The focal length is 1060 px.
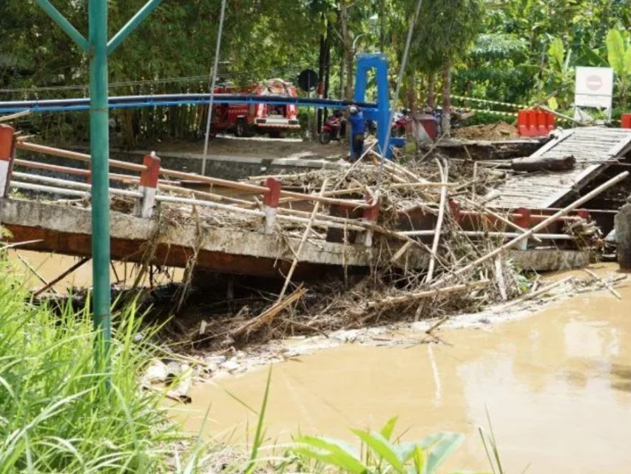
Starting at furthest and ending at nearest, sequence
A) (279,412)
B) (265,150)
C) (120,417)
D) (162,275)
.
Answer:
(265,150), (162,275), (279,412), (120,417)

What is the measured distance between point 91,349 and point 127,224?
618cm

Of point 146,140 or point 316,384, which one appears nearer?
point 316,384

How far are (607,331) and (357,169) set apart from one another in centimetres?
386

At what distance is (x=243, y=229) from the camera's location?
11961mm

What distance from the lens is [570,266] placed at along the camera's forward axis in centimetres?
1697

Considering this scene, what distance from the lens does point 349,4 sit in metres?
24.7

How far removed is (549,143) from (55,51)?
11116 millimetres

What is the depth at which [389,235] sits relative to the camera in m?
13.1

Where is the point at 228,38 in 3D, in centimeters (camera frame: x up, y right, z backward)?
(464, -204, -2479)

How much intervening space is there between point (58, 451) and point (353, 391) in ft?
21.7

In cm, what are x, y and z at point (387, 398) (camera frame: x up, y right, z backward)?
(-153, 68, -1012)

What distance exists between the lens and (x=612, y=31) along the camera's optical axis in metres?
26.8

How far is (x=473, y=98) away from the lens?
1273 inches

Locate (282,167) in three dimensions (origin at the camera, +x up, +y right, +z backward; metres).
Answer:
(1.49, -0.69, -22.66)

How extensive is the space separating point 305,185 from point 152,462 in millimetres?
10983

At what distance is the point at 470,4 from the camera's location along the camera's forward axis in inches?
896

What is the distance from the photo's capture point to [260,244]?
39.2 ft

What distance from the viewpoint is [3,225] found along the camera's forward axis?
10.1 m

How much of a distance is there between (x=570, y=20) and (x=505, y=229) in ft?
58.0

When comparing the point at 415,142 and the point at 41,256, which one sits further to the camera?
the point at 415,142

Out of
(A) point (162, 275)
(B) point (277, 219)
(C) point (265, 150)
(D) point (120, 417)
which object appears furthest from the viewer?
(C) point (265, 150)

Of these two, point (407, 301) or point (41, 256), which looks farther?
point (41, 256)
